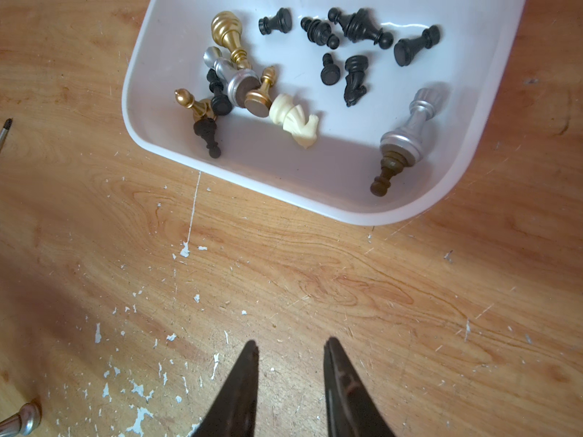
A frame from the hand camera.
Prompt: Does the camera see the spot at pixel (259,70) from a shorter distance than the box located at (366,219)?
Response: No.

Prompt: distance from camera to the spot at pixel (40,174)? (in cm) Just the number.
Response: 33.9

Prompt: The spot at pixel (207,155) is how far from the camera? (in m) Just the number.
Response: 0.242

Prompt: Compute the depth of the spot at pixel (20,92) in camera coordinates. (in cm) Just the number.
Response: 38.0

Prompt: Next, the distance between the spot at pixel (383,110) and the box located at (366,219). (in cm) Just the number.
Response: 10.5

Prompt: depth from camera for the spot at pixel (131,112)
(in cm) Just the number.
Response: 19.3

